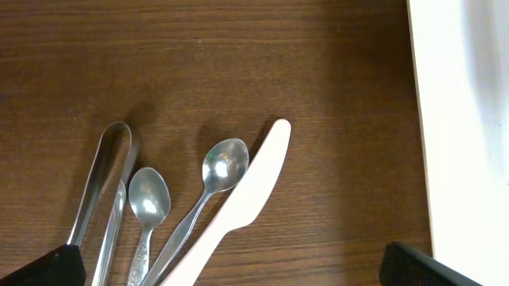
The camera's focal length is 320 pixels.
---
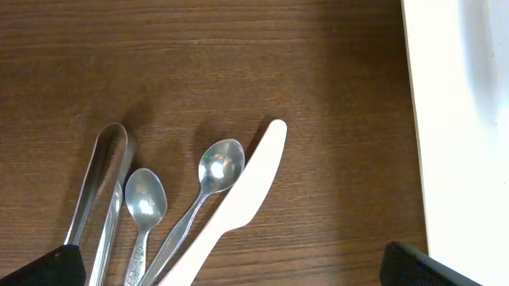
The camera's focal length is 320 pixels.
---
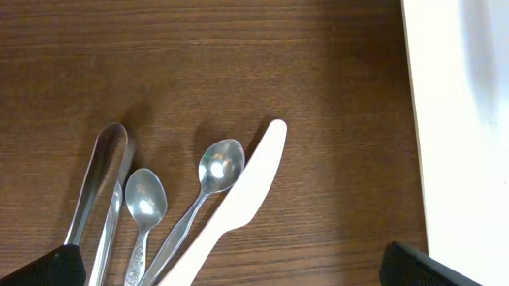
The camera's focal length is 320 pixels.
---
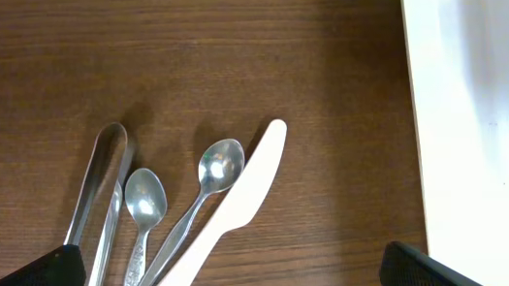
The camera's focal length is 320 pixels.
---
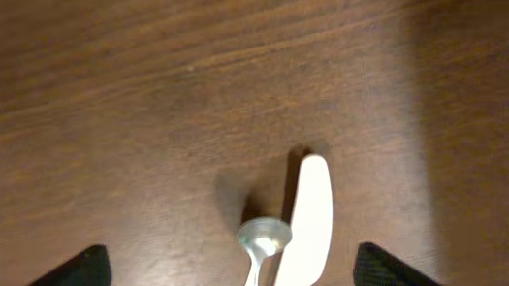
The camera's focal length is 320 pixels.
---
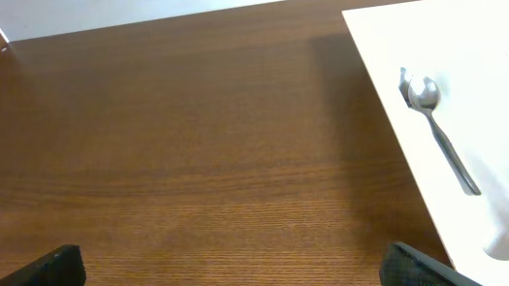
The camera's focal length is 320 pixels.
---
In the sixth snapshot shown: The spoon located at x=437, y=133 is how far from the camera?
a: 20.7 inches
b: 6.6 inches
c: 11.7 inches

c: 11.7 inches

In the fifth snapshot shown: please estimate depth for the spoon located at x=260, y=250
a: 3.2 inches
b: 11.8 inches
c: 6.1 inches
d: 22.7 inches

c: 6.1 inches

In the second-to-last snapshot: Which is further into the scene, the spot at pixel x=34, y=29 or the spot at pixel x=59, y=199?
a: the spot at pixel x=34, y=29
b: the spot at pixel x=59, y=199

b: the spot at pixel x=59, y=199

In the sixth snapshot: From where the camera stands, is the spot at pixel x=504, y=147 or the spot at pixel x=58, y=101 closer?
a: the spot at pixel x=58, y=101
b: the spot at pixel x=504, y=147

b: the spot at pixel x=504, y=147

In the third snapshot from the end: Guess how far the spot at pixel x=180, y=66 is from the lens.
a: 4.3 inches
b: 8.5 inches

b: 8.5 inches

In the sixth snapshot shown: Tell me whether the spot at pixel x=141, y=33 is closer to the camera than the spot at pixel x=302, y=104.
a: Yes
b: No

b: No

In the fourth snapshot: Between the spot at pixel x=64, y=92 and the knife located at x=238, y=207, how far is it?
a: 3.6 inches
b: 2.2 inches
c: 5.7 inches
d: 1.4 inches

c: 5.7 inches

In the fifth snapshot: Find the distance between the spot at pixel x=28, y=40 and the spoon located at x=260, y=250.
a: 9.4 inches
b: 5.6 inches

b: 5.6 inches

